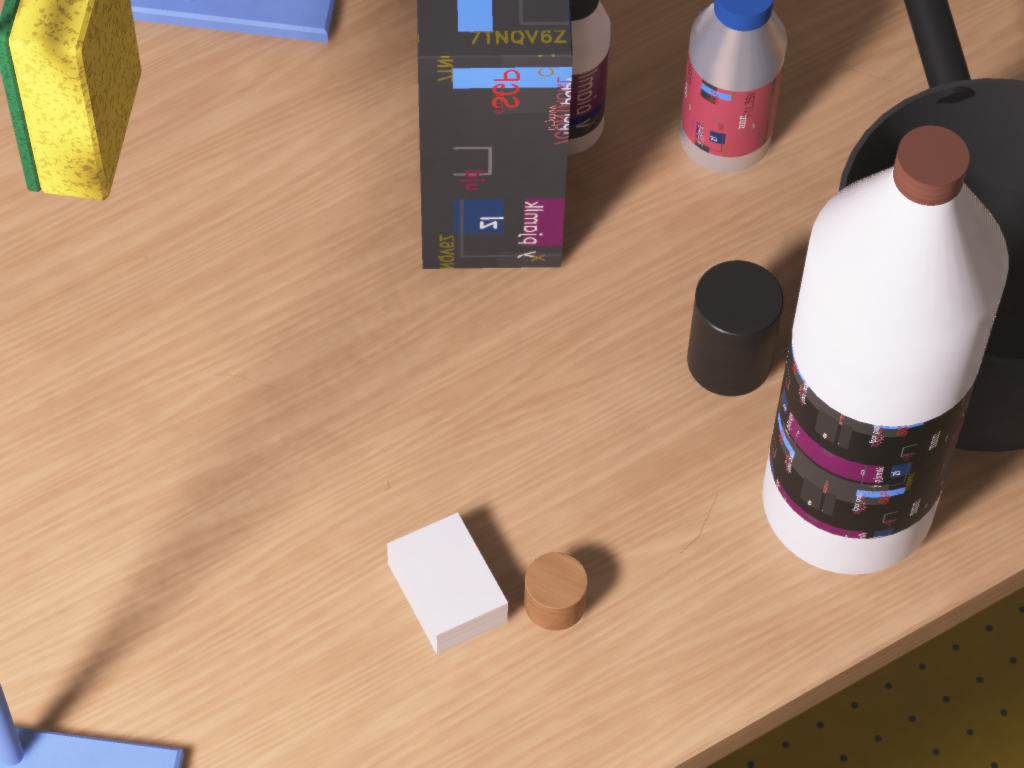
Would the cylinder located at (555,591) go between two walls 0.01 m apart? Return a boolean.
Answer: false
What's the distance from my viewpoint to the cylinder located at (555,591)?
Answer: approx. 1.4 m
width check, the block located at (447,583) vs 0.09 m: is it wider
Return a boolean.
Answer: false
